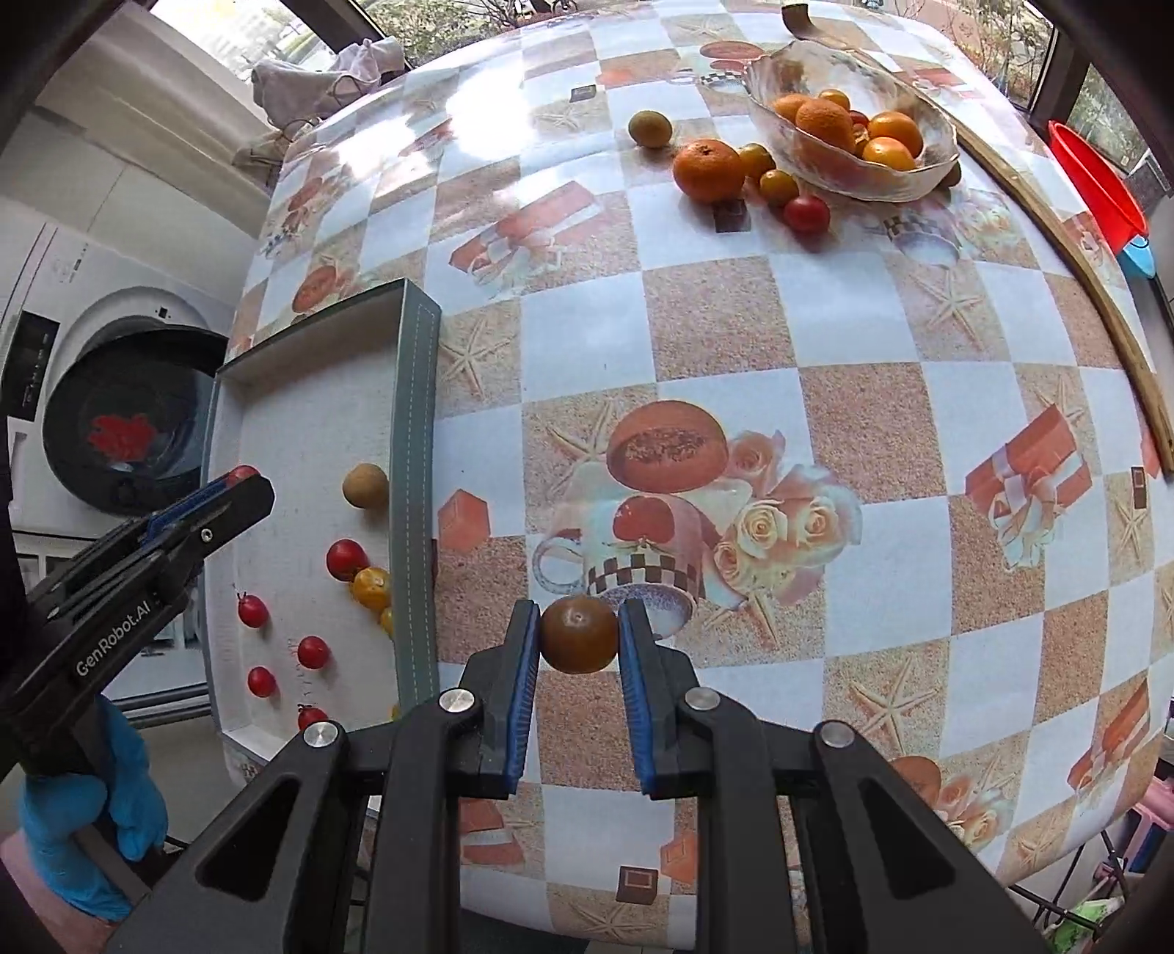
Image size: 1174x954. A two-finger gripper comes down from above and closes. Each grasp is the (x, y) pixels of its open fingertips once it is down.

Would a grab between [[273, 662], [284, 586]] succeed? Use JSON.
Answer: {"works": false, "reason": "misses"}

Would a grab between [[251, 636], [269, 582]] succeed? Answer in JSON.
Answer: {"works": true}

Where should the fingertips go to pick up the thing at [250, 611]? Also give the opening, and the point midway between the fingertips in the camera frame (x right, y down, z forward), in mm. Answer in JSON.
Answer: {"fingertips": [[255, 646], [266, 572]], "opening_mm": 57, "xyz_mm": [-220, 76, 252]}

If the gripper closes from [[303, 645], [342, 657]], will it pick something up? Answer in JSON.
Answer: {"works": true}

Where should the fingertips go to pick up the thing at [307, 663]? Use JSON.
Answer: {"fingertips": [[297, 624], [349, 683]]}

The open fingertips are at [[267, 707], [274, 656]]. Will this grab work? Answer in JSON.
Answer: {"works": true}

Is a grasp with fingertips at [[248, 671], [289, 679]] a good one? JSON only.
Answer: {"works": true}

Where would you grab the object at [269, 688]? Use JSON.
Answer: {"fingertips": [[261, 649], [275, 710]]}

